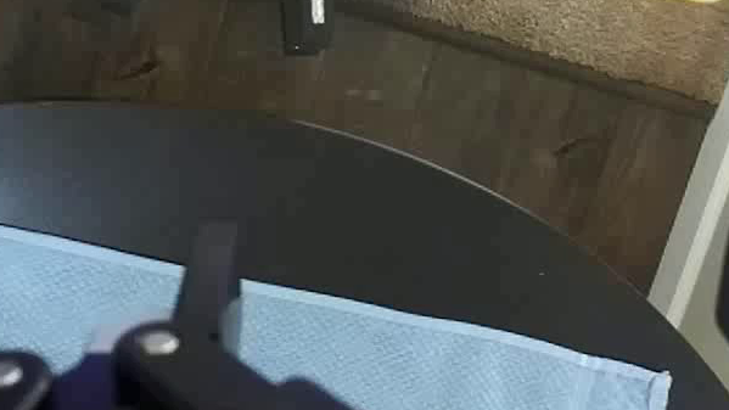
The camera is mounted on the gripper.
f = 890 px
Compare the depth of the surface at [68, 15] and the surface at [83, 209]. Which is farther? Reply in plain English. The surface at [68, 15] is further away.
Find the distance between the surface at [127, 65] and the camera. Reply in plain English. 1.3 m.
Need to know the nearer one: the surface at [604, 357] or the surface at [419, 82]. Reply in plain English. The surface at [604, 357] is the nearer one.
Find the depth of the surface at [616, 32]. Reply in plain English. Close to 1.4 m.
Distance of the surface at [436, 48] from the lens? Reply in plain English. I'd say 1.4 m.
